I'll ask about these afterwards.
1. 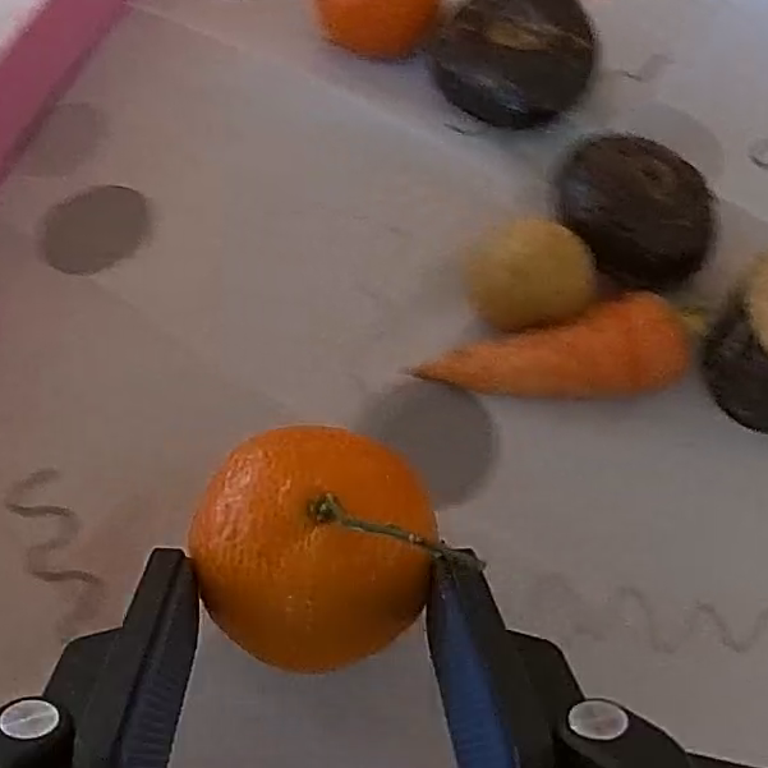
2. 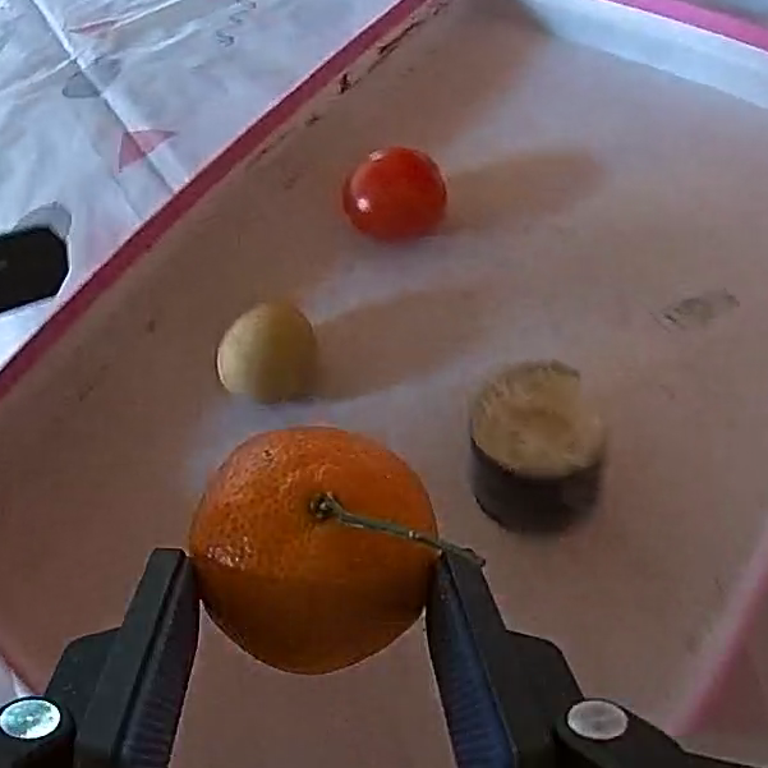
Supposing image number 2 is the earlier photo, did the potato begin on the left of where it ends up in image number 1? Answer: yes
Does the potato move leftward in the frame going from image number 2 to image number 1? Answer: no
